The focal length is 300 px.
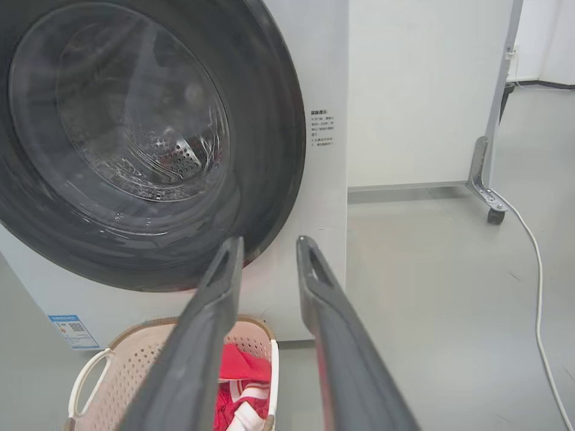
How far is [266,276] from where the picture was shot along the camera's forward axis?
0.514 meters

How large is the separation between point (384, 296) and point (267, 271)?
35.7 cm

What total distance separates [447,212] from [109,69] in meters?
1.034

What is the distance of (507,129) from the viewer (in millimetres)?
1801

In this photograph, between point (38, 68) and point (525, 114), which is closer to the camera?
point (38, 68)

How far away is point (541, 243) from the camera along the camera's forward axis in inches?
32.60

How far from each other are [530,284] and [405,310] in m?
0.317

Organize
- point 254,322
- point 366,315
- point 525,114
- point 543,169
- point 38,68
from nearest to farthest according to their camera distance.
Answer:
1. point 38,68
2. point 254,322
3. point 366,315
4. point 543,169
5. point 525,114

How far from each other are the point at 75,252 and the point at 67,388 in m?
0.364

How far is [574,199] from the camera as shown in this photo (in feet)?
3.377

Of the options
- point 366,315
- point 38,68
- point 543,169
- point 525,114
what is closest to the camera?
point 38,68

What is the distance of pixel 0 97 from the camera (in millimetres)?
373

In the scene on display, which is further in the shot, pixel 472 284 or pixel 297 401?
pixel 472 284

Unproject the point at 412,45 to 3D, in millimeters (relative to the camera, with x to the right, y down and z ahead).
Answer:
(355, -480, 873)

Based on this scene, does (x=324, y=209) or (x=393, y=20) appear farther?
(x=393, y=20)

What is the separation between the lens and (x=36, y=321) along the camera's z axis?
30.69 inches

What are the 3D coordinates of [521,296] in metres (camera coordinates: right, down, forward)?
(0.540, 0.187, 0.666)

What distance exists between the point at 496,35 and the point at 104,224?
109.7 cm

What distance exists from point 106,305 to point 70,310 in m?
0.081

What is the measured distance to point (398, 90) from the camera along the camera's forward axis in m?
0.928

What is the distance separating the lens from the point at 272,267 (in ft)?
1.658

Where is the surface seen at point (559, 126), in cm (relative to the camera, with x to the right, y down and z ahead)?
(160.2, -52.4, 175.8)

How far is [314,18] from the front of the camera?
1.128 feet
